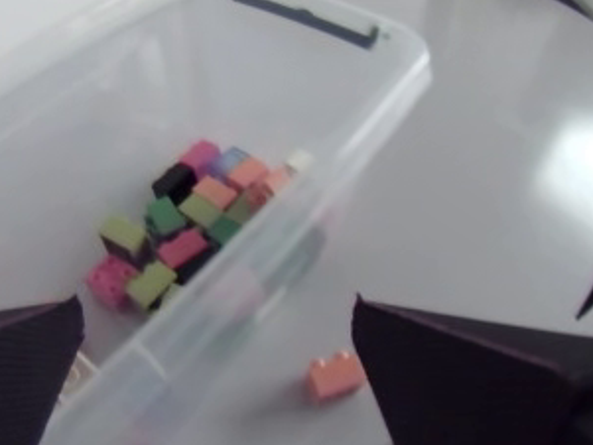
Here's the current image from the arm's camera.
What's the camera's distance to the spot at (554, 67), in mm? 568 millimetres
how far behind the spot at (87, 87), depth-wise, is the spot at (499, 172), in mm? 178 millimetres
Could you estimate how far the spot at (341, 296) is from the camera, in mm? 329 millimetres
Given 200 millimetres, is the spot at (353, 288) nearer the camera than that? no
